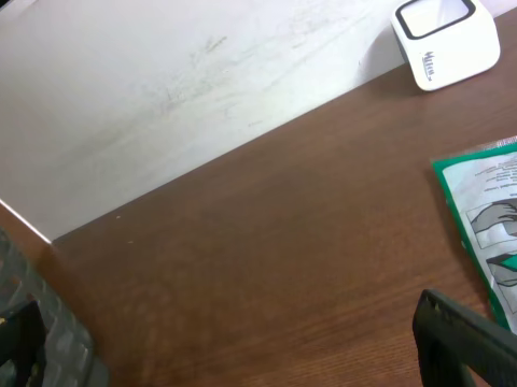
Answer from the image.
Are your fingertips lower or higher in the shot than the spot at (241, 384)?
Higher.
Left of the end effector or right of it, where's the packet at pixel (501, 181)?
Right.
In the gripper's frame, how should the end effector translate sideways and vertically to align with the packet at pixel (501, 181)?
Right: 0.214 m, then down: 0.035 m.
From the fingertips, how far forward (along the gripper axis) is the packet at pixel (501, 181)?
0.171 m.
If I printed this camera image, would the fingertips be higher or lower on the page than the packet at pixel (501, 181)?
Lower.
